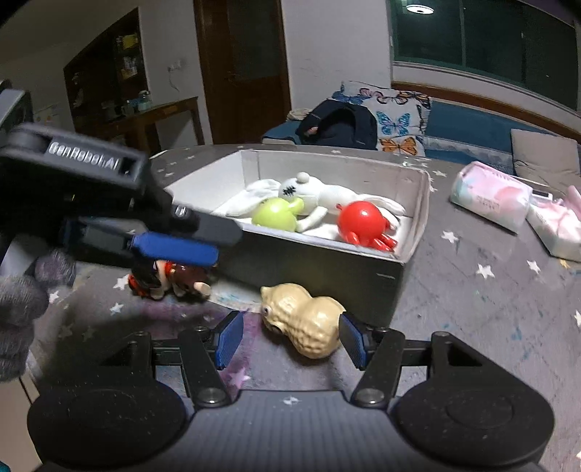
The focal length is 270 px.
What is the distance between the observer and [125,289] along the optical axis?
26.6 cm

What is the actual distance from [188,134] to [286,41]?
140.2 centimetres

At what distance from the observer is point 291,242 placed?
0.193m

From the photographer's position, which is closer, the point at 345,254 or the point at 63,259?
the point at 63,259

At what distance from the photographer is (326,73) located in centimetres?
169.9

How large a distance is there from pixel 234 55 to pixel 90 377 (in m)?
2.783

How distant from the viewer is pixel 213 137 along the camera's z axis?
2384 mm

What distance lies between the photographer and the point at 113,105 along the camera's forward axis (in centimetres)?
313.4

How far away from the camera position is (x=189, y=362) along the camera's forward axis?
0.071 m

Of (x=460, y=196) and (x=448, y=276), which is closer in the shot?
(x=448, y=276)

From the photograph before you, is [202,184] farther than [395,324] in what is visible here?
Yes

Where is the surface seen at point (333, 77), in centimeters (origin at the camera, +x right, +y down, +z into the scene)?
(31.5, -130.3, 170.0)

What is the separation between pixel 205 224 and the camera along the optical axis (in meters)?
0.141

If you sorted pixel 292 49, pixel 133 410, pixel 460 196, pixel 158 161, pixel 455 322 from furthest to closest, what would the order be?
pixel 292 49 > pixel 158 161 > pixel 460 196 > pixel 455 322 > pixel 133 410

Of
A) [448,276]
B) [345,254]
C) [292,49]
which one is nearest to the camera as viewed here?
[345,254]

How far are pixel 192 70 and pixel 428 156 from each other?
2.194 m

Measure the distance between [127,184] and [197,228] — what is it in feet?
0.165

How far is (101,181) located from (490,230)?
410 millimetres

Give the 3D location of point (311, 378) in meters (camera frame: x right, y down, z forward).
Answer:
(0.014, 0.091, 0.179)

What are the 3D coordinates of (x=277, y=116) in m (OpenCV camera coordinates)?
(-0.120, -1.215, 2.210)

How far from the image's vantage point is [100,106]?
2.986 meters

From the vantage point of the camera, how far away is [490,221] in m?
0.315

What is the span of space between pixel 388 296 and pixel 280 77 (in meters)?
2.364
